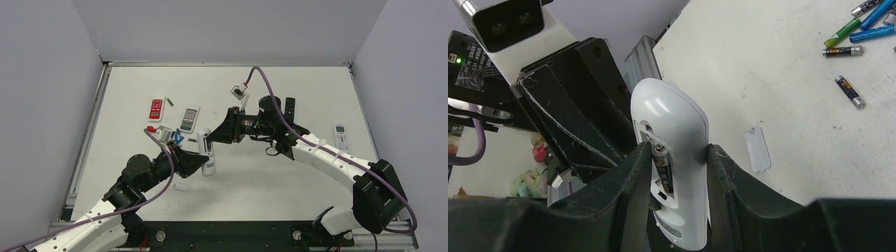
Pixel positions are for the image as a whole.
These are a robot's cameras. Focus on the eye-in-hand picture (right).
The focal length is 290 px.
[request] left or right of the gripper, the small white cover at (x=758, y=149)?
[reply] Right.
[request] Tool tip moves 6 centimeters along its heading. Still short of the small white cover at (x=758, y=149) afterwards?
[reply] Yes.
